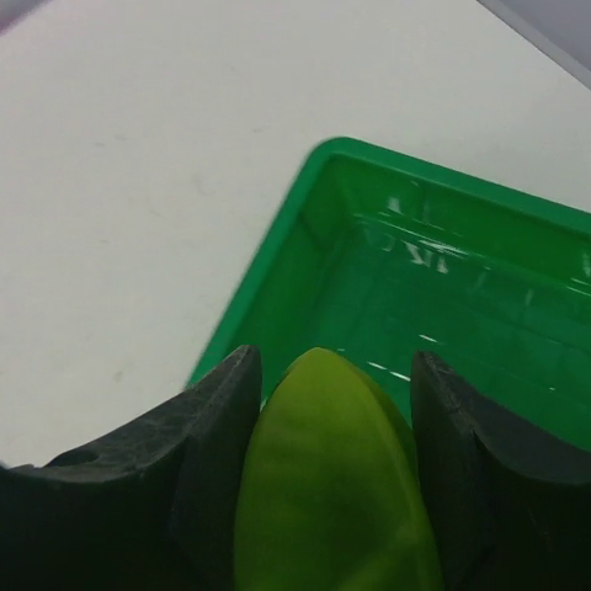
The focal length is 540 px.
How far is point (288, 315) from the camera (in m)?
0.291
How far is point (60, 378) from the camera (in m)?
0.332
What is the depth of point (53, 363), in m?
0.337
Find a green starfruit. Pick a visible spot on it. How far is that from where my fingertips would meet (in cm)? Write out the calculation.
Where the fingertips would meet: at (334, 360), depth ≈ 14.9 cm
Green starfruit: at (335, 486), depth ≈ 10.9 cm
Ahead = object depth - fingertip depth = 10.9 - 14.9 = -4.0 cm
Right of the fingertips ≈ 0.1 cm
Down from the fingertips ≈ 2.1 cm
Distance = sqrt(ahead^2 + right^2 + down^2) = sqrt((-4.0)^2 + 0.1^2 + 2.1^2) = 4.5 cm
